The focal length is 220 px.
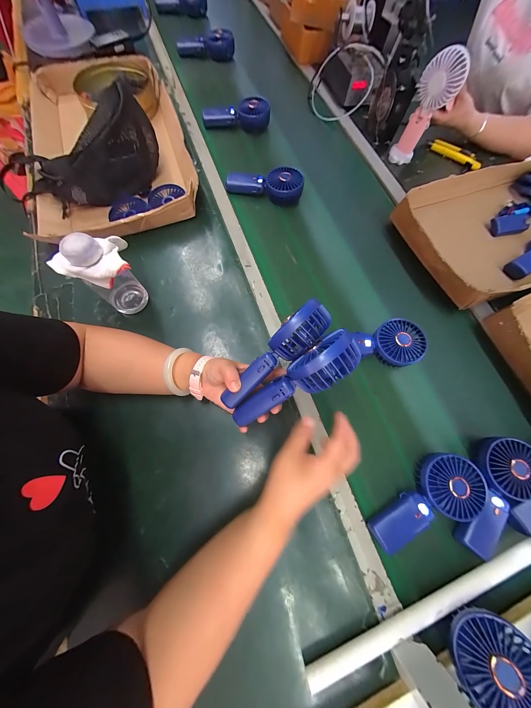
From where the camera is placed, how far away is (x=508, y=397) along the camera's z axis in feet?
1.387

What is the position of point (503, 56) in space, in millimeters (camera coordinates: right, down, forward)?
(644, -806, 603)

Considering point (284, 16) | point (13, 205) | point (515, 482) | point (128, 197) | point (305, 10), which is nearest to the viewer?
point (515, 482)

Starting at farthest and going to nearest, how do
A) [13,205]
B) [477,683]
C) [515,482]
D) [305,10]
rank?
[13,205]
[305,10]
[515,482]
[477,683]

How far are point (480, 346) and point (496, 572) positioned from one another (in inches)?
14.58

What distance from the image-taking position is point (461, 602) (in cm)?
28.8

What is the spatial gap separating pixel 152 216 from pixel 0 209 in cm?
169.0

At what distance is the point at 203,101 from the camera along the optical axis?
760mm

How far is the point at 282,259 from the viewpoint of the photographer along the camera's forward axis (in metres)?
0.514

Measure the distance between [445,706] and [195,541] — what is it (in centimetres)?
30.0

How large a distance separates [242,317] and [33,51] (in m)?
1.005

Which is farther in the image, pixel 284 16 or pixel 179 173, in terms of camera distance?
pixel 284 16

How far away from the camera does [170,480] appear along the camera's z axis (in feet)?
1.141

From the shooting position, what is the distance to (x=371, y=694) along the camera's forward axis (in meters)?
0.270

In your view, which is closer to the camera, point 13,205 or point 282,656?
point 282,656

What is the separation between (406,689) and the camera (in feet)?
0.869

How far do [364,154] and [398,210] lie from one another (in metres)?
0.269

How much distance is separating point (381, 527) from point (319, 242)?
53.9cm

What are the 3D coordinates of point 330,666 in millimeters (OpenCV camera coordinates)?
(78, 379, 270)

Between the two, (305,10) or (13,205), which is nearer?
(305,10)

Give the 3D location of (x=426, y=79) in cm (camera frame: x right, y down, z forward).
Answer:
(35.1, -60.0, 48.6)

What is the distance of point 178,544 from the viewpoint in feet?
1.048

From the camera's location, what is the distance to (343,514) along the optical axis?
338 mm
